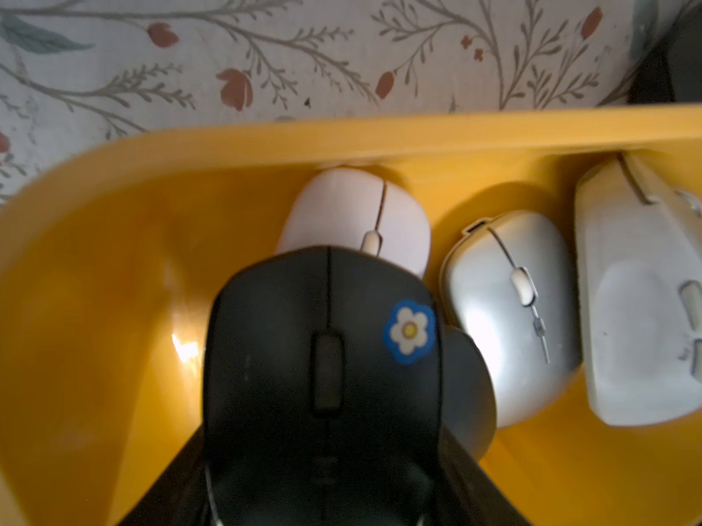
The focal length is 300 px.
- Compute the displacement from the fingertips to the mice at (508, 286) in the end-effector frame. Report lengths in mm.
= right by 73, then up by 30, then forward by 34
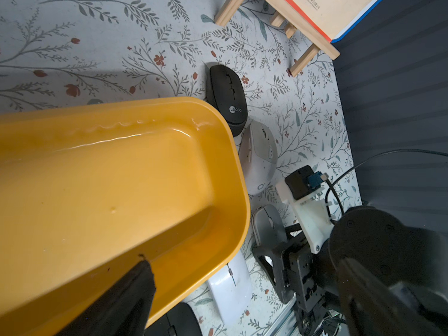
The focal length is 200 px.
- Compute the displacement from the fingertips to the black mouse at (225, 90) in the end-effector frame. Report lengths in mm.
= left by 25, then up by 38, then forward by 220
